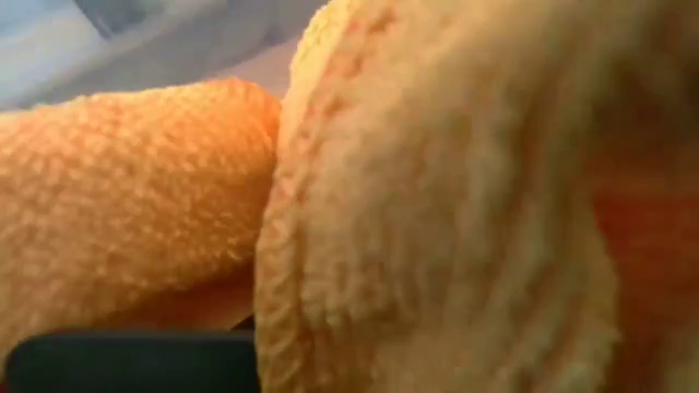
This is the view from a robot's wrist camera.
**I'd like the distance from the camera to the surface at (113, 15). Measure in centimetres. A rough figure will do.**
14 centimetres

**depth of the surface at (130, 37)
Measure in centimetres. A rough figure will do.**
15 centimetres

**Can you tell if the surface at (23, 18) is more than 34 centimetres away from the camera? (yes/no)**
no

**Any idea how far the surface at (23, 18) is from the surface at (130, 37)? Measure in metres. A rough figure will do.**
0.04 metres

